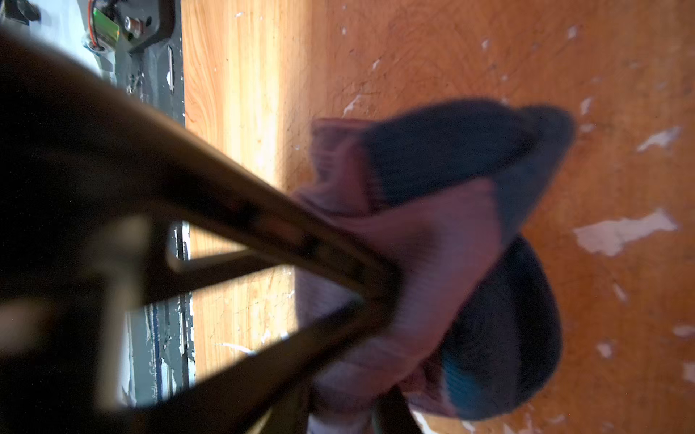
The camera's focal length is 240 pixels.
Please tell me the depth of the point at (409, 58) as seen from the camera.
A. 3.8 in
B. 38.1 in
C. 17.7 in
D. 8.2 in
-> A. 3.8 in
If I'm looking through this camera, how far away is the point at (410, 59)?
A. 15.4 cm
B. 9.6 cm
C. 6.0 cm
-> B. 9.6 cm
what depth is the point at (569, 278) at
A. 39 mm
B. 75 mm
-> B. 75 mm
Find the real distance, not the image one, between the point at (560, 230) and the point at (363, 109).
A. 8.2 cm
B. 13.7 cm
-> A. 8.2 cm
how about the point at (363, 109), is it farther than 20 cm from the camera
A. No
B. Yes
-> A. No
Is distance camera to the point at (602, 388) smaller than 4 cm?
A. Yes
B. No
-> B. No
